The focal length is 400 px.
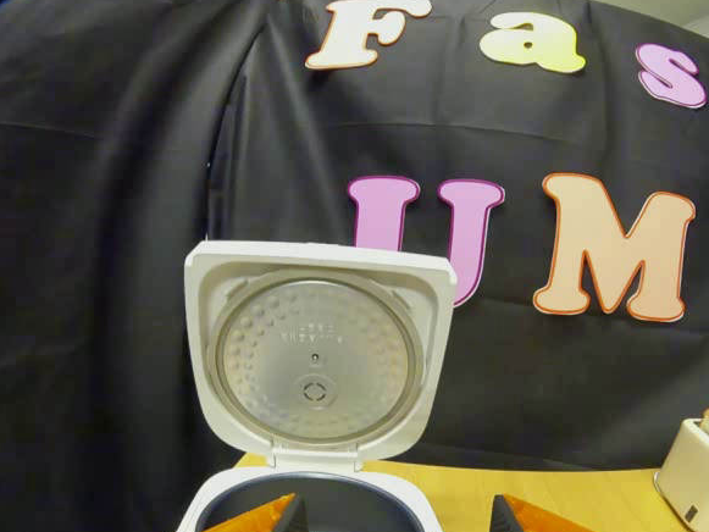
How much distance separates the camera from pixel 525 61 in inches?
25.22

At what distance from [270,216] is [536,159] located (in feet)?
1.675

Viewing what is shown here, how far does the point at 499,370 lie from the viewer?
660 millimetres

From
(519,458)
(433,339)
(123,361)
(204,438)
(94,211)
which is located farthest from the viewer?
(204,438)

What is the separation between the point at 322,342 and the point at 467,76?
2.197 ft

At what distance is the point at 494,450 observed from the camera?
655 millimetres

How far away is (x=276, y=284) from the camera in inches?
12.10

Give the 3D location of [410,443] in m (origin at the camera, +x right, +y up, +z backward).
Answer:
(0.052, -0.195, -0.339)

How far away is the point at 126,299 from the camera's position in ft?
1.937

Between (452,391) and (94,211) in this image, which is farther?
(452,391)

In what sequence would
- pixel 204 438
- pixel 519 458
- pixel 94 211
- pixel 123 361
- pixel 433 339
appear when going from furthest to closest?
pixel 204 438 > pixel 519 458 > pixel 123 361 > pixel 94 211 > pixel 433 339

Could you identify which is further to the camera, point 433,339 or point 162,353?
point 162,353

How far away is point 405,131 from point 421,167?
3.69 inches

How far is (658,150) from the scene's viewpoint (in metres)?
0.565

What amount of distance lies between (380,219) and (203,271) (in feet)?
1.588

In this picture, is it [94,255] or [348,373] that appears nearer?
[348,373]

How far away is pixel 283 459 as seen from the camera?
0.342m

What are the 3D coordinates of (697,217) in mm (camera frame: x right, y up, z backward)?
(652, 150, -540)

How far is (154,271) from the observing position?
0.639 meters

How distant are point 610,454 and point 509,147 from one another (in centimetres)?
73.2

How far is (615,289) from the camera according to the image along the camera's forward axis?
0.597 meters

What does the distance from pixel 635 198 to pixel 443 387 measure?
0.558 m

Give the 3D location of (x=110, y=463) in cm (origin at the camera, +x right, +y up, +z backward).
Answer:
(-46.6, -36.8, -52.0)
